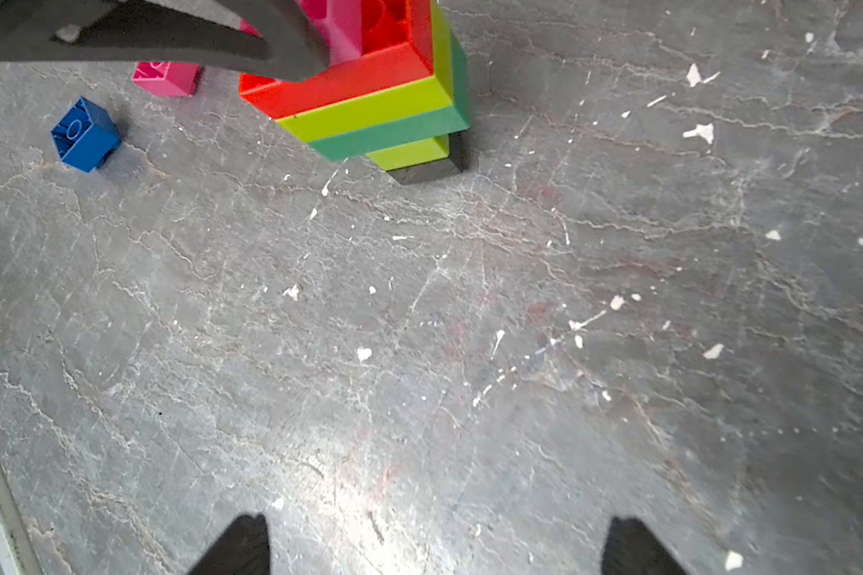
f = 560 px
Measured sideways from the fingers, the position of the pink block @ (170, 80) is 17.2 centimetres left.
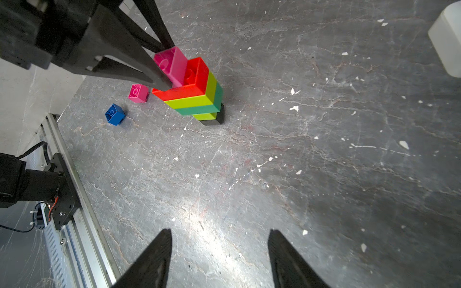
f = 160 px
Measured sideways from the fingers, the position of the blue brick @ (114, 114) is 23.8 centimetres left.
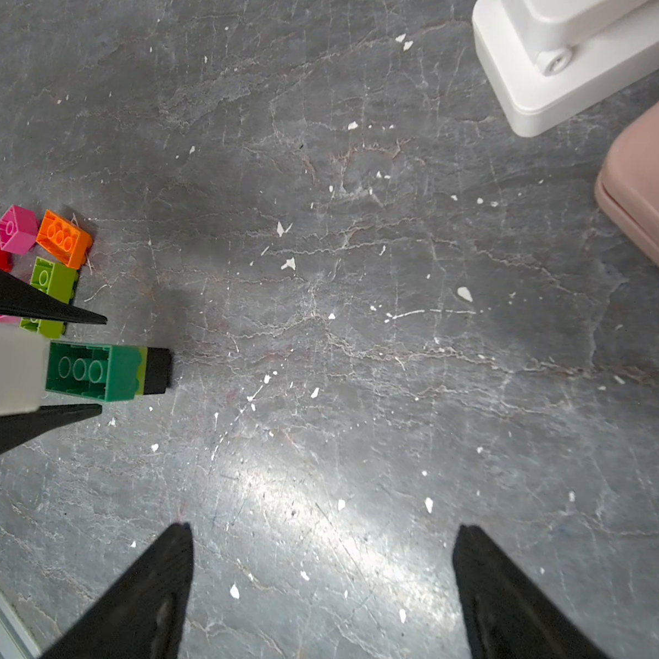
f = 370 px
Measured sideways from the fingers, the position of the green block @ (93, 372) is 15.1 centimetres left.
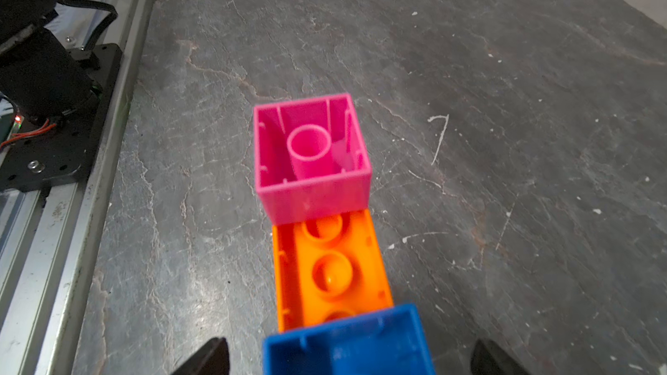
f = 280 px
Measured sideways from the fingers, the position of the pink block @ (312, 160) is 1.4 centimetres left.
